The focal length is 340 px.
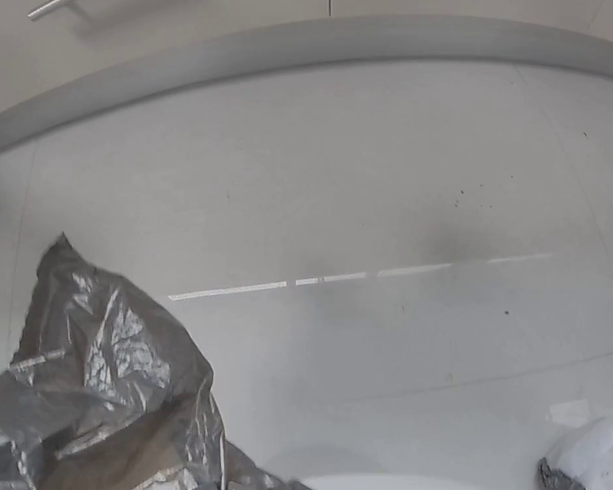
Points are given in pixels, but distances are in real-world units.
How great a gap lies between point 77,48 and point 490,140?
1.722ft

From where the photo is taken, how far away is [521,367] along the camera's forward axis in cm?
33.5

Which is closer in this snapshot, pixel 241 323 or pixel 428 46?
pixel 241 323

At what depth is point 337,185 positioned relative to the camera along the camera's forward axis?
1.357 feet

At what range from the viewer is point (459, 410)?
0.317m

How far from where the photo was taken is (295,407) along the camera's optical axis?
1.029 ft

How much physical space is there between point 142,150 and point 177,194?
10.3 cm

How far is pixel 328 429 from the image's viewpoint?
0.306m

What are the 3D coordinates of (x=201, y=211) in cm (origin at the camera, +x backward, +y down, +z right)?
(-39.9, -4.3, -12.4)

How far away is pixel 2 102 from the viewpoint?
1.098ft

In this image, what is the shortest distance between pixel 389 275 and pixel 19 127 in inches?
24.17

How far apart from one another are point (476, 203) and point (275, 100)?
11.47 inches

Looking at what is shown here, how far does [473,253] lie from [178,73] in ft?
1.489

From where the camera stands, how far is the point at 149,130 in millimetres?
455

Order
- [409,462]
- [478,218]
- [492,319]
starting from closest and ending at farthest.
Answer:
[409,462], [492,319], [478,218]

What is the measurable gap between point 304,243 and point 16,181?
0.481 metres

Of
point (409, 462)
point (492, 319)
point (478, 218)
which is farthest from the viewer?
point (478, 218)

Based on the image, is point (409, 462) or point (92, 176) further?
point (92, 176)

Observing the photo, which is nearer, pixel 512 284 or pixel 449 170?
pixel 512 284

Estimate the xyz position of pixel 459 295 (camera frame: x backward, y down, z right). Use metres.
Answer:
(-0.364, 0.049, 0.167)

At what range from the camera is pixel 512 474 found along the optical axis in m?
0.291

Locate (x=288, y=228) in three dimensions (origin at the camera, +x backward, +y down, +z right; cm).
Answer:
(-39.0, -1.9, -2.0)

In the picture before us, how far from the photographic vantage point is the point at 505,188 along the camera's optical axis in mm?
420
